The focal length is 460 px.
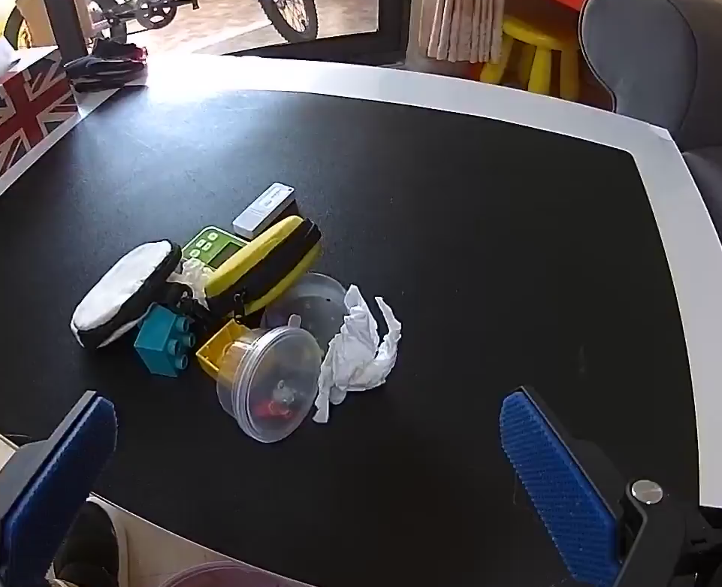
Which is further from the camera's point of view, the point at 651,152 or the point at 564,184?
the point at 651,152

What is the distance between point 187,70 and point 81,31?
0.95 meters

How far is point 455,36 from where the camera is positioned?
1.24 meters

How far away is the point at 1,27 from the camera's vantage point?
1887mm

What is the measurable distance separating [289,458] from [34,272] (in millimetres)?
261

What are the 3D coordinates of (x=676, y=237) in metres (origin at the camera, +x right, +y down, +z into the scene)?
(0.292, -0.046, 0.351)

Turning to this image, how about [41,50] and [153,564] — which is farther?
[153,564]

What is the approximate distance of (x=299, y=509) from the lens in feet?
0.71

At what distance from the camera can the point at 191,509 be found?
0.21m

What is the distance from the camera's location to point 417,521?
213 millimetres

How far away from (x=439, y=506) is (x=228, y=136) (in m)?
0.38

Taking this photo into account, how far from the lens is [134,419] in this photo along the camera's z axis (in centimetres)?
24.0

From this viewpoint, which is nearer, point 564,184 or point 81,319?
point 81,319

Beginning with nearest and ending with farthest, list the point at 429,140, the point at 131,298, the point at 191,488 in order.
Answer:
the point at 191,488, the point at 131,298, the point at 429,140

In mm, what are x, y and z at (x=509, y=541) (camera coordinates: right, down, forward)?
(79, 127, 205)

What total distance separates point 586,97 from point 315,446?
1.59 meters

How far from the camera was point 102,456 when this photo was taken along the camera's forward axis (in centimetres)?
9.6

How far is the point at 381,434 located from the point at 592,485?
0.572 feet

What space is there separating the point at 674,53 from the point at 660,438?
479 millimetres

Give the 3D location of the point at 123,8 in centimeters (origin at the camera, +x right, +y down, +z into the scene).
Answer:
(-81.8, -101.3, 125.4)

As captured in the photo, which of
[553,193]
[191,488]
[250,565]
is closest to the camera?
[250,565]

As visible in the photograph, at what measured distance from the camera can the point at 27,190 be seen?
1.243 feet

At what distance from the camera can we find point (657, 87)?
478 mm
